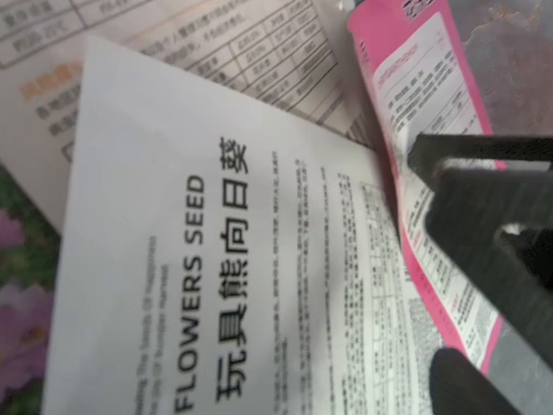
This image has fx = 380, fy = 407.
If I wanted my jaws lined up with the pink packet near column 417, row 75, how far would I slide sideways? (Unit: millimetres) 58 mm to the right
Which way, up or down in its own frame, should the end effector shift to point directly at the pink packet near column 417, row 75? Up
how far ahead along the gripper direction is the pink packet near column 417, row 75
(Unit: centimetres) About 10.2 cm
